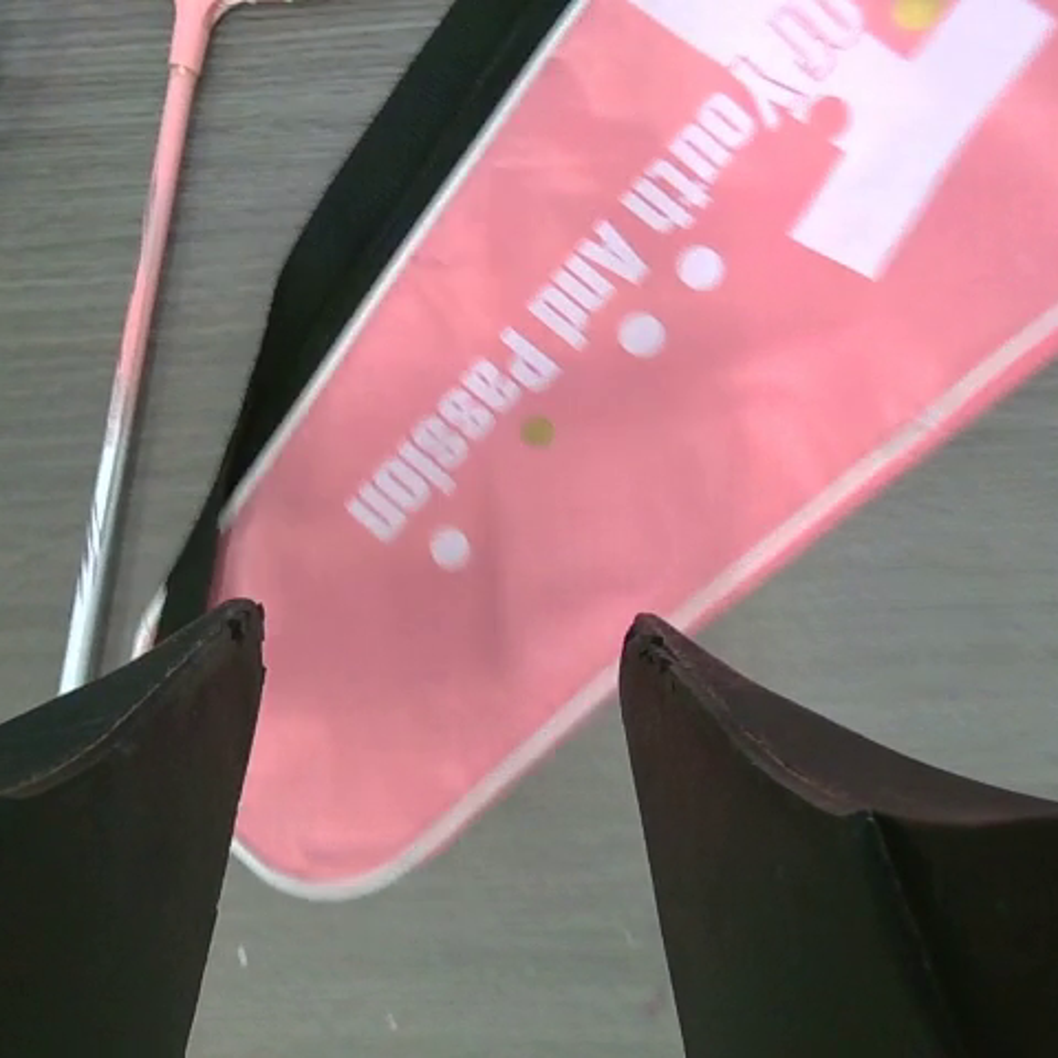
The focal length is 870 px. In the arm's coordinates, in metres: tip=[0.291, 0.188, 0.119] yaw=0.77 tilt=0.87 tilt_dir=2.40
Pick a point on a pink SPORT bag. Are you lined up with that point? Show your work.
Pink SPORT bag: pixel (657, 274)
Spot straight below the gripper: (464, 595)
Offset right in the picture ≈ 0.050 m
Offset up in the picture ≈ 0.086 m
Picture right, in the arm's axes = (cos(yaw), sin(yaw)) = (cos(0.77), sin(0.77)) = (0.718, 0.696)
Picture up, in the arm's axes = (-sin(yaw), cos(yaw)) = (-0.696, 0.718)
Move = offset right · picture right + offset up · picture up = 0.050 · (0.718, 0.696) + 0.086 · (-0.696, 0.718) = (-0.024, 0.097) m
New position = tip + move = (0.291, 0.188) + (-0.024, 0.097) = (0.267, 0.285) m
Length of the move = √((-0.024)² + 0.097²) = 0.100 m
Lined up (within 0.02 m)? 0.100 ≥ 0.02, so no
